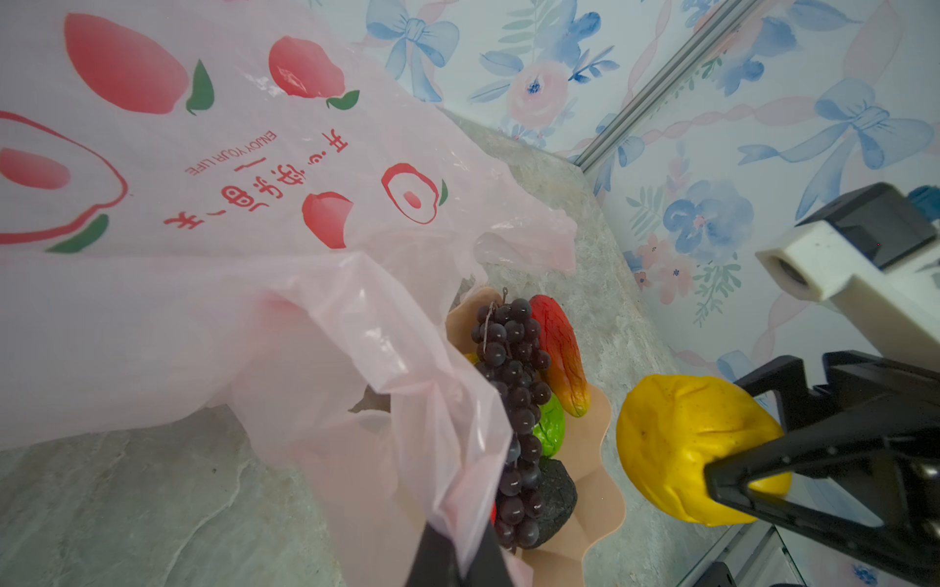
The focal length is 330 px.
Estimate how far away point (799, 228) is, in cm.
16.2
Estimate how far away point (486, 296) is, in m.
0.34
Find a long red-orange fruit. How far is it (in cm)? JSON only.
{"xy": [566, 380], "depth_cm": 33.5}
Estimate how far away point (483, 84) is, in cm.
59.7
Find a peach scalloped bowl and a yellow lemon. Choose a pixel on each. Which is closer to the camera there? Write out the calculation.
Peach scalloped bowl: at (556, 561), depth: about 27.6 cm
Yellow lemon: at (690, 420), depth: about 16.5 cm
Depths: 16.5 < 27.6
Closer: yellow lemon
